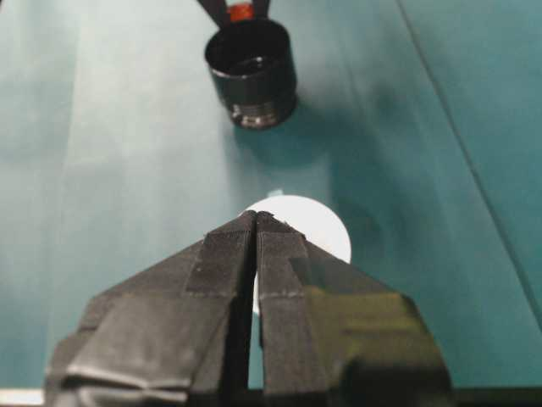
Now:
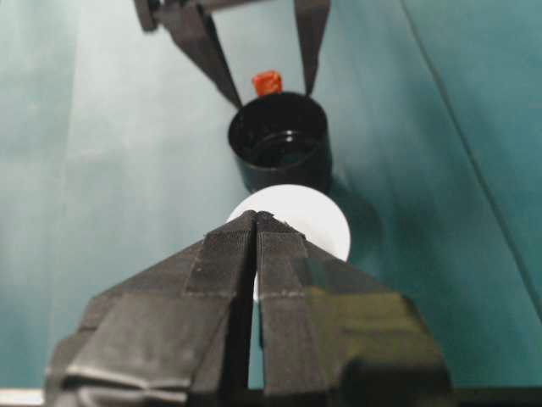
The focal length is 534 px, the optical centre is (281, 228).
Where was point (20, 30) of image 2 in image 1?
[21, 36]
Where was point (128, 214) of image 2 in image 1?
[127, 222]
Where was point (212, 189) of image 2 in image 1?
[210, 198]
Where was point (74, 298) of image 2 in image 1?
[73, 304]
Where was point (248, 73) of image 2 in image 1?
hidden
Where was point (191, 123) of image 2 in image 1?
[190, 132]
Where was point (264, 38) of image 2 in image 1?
hidden
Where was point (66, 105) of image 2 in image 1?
[66, 112]
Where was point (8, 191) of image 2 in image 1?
[8, 197]
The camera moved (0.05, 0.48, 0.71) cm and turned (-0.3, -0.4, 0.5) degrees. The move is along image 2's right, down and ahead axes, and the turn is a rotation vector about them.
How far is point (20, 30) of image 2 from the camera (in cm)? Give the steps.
Same point in image 1: (21, 36)
Lens distortion: small
Corrected for the turn = (21, 36) rotated by (0.3, 0.4, -0.5) degrees = (23, 36)
Parallax in y = 36 - 30 = 6 px, too small to triangulate
Depth by eye ~ 61.5 cm
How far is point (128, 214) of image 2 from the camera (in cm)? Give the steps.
Same point in image 1: (127, 222)
Lens distortion: small
Corrected for the turn = (127, 222) rotated by (0.3, 0.4, -0.5) degrees = (131, 221)
Parallax in y = 221 - 214 = 7 px, too small to triangulate
Depth by eye ~ 43.8 cm
